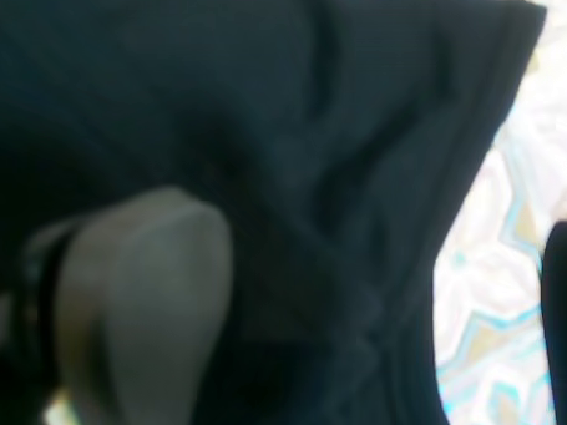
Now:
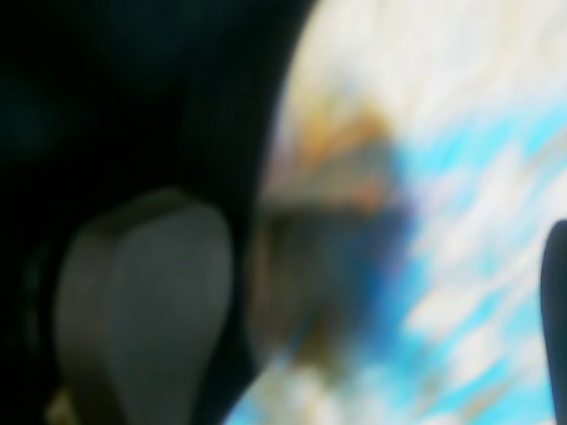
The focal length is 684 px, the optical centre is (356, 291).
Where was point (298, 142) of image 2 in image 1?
hidden
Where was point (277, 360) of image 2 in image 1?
out of view
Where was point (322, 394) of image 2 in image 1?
out of view
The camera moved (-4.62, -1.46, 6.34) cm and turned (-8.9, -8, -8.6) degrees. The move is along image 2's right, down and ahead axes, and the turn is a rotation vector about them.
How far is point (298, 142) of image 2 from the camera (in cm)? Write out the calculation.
In image 1: hidden, so can't triangulate
Estimated depth ~ 15.8 cm
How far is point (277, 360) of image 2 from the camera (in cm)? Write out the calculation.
In image 1: out of view, so can't triangulate
Estimated depth ~ 17.2 cm
